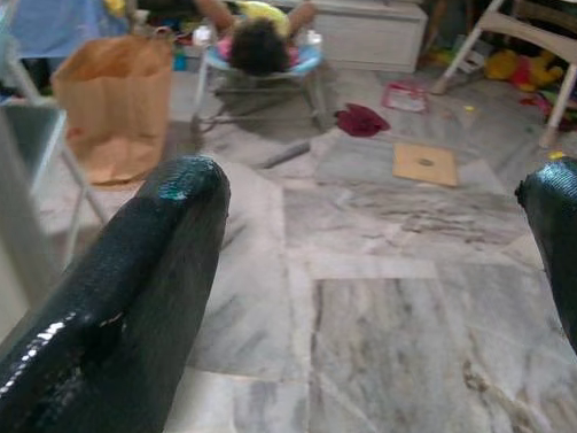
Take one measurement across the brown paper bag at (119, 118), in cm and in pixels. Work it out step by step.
Actual span ≈ 38.7 cm
Edge pixels: (107, 38), (129, 181)
Span in the image = √((129 - 107)² + (181 - 38)²) = 145 px
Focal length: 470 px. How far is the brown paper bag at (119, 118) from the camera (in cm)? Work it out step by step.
Distance = focal length · actual span / span in the image = 470 · 38.7 / 145 = 125.4 cm
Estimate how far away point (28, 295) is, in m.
0.455
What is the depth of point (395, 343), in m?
0.974
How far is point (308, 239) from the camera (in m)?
1.192
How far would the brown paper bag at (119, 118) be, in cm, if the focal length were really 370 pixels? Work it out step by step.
Distance = focal length · actual span / span in the image = 370 · 38.7 / 145 = 98.8 cm
